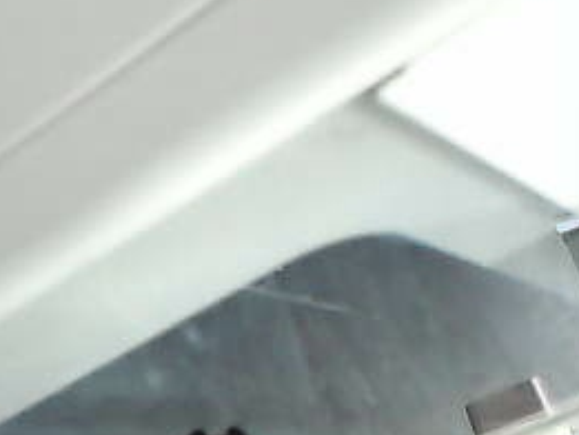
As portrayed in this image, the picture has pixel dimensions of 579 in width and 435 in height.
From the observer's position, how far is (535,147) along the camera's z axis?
12.1 cm

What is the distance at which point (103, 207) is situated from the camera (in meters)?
0.099

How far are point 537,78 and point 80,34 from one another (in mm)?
46

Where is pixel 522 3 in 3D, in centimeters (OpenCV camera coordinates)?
(2.0, -1.9, 9.0)

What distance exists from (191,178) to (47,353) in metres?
0.045

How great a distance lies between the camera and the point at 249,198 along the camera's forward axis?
0.109 metres

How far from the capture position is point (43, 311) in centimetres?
11.3

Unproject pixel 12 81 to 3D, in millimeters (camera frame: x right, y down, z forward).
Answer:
(-29, -14, 104)

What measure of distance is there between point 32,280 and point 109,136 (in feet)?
0.062

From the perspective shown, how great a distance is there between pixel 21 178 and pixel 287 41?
0.106 ft

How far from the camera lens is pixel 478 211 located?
0.464ft

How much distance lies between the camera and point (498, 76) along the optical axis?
0.328 ft

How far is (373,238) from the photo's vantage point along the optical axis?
140 millimetres

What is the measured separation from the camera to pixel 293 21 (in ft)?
0.291

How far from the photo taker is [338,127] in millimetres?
102

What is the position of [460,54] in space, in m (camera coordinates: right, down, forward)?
(0.016, -0.015, 0.093)
